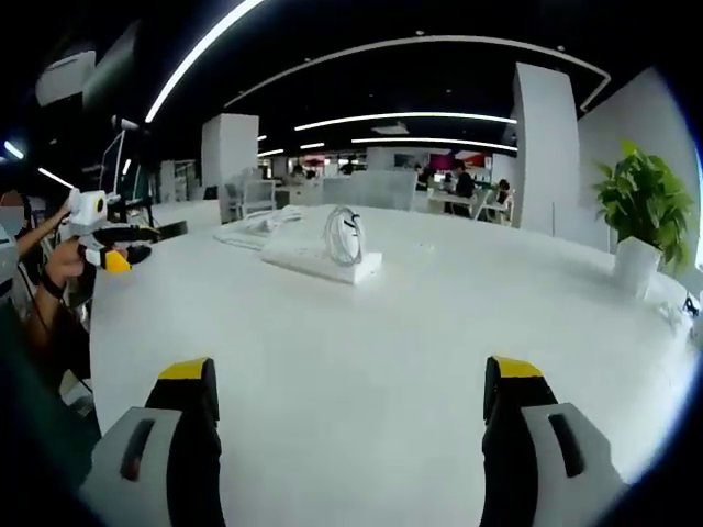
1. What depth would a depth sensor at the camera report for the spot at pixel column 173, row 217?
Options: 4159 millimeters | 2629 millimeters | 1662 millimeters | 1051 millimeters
1662 millimeters
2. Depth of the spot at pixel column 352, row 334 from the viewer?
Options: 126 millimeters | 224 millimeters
224 millimeters
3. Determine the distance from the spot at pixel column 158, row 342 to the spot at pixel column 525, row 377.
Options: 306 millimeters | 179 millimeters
306 millimeters
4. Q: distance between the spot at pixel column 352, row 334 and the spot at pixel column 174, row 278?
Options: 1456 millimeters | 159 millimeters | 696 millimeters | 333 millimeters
333 millimeters
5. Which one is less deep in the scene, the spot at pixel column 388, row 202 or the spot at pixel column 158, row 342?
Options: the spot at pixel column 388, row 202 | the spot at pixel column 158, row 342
the spot at pixel column 158, row 342
